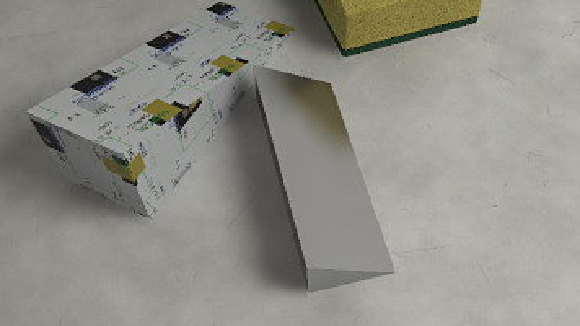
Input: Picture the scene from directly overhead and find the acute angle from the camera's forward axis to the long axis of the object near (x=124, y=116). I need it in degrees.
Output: 32 degrees
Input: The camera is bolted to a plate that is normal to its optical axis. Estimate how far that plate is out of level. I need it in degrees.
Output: 36 degrees
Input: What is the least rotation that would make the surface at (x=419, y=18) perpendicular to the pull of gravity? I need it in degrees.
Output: 90 degrees
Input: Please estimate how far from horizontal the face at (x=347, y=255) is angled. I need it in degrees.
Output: 31 degrees
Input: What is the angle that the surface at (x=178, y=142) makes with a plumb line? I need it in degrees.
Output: 0 degrees
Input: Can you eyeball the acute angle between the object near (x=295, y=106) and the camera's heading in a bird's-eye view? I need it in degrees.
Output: 9 degrees
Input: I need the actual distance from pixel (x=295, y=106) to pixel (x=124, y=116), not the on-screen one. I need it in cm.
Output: 10.5 cm
